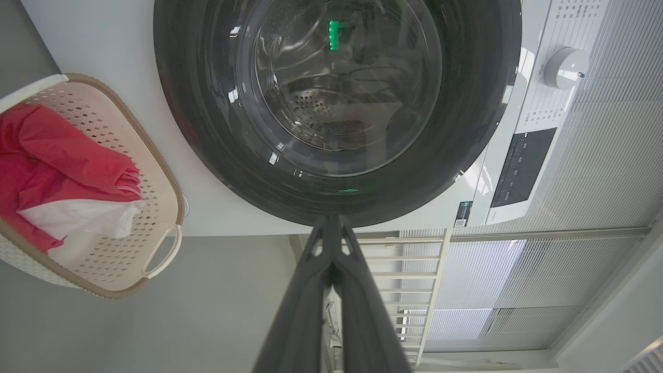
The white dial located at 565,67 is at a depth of 333 mm.
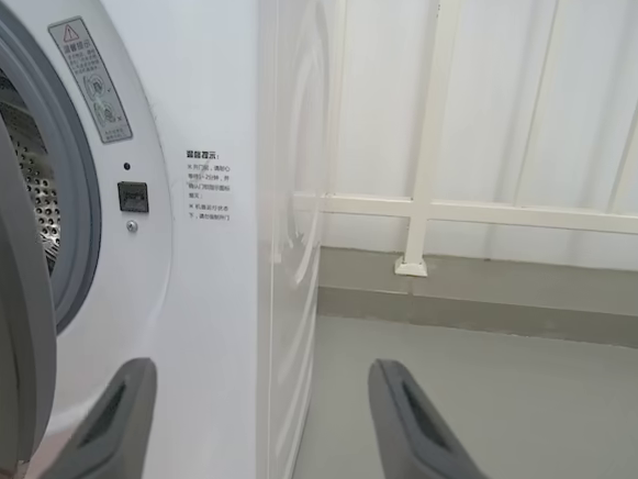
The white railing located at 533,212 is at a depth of 1168 mm.
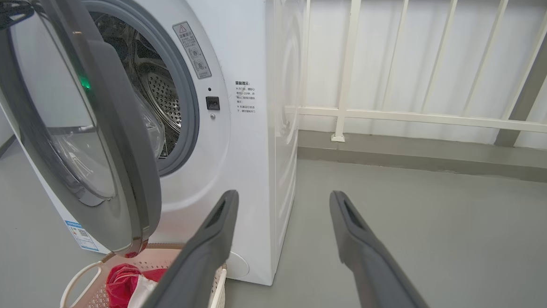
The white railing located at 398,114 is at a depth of 1086 mm.
